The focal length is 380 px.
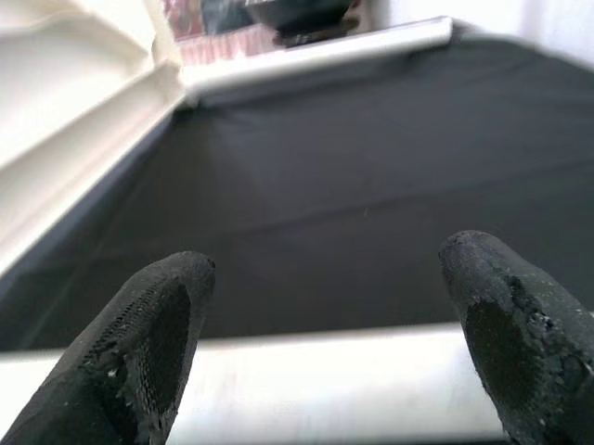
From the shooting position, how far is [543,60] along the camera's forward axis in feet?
1.520

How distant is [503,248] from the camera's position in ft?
0.266

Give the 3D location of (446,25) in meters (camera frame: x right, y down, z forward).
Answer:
(0.259, -0.335, 0.617)

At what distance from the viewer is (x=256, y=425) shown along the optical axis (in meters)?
0.142

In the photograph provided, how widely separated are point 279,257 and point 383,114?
269mm

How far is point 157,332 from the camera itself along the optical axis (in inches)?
2.68

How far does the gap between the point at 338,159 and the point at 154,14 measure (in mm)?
360

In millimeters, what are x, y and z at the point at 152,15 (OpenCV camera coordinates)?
(-200, -283, 496)

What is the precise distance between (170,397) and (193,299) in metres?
0.022

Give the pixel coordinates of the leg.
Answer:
(316,370)

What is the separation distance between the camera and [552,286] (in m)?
0.066

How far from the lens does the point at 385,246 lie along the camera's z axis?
0.808 feet

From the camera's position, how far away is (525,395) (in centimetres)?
6.5

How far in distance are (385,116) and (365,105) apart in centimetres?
5.8

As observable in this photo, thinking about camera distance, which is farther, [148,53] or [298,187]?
[148,53]

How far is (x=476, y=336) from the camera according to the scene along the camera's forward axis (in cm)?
8.0

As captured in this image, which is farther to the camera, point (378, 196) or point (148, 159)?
point (148, 159)

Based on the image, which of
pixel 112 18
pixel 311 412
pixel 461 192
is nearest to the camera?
pixel 311 412
